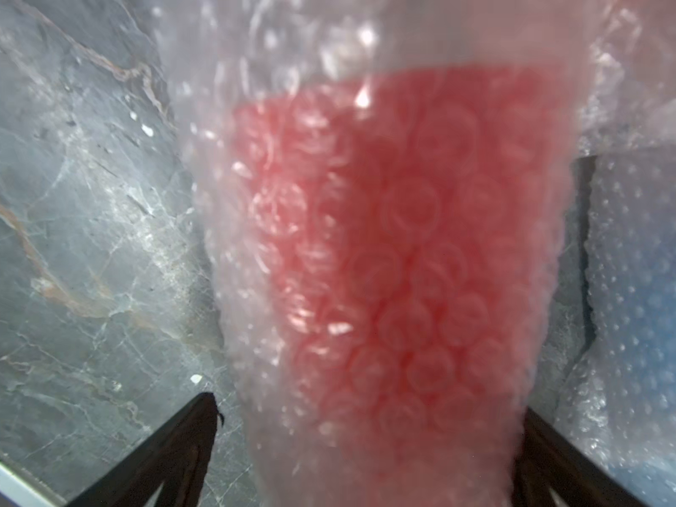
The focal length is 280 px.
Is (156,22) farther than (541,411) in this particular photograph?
No

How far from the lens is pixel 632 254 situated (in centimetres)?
13.1

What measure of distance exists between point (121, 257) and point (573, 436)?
0.936 ft

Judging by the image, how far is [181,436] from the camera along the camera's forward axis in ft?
0.26

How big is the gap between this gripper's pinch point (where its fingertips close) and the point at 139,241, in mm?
100

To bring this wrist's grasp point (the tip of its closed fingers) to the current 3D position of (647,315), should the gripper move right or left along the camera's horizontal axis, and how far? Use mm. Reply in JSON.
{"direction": "right", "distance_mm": 147}

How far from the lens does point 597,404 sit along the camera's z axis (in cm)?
17.7

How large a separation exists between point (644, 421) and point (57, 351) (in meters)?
0.29

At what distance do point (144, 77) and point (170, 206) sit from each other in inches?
1.68

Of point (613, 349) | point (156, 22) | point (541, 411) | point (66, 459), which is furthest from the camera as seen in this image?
point (541, 411)

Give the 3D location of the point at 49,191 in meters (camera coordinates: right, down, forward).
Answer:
(-0.102, -0.021, 0.104)

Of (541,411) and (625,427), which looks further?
(541,411)

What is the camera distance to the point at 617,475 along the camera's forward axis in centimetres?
19.1

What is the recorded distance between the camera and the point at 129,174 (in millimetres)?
108

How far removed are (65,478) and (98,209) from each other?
0.383 ft

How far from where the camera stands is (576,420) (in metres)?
0.19

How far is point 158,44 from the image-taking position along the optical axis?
9.8cm

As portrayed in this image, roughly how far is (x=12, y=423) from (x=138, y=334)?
0.193 ft

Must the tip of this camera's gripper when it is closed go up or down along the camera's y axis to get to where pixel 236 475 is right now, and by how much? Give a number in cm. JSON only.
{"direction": "down", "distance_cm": 6.0}

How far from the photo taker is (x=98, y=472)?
0.14 m

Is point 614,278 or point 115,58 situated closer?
point 115,58

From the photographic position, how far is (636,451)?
166mm

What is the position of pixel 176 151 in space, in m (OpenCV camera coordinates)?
(-0.061, -0.036, 0.110)

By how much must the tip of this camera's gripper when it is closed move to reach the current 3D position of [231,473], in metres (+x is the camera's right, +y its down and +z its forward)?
(-0.060, 0.059, 0.057)

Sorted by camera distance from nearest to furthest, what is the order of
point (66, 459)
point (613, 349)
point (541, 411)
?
point (66, 459) → point (613, 349) → point (541, 411)

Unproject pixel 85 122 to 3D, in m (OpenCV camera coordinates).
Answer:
(-0.088, -0.043, 0.101)

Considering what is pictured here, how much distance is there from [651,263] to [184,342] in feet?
0.70
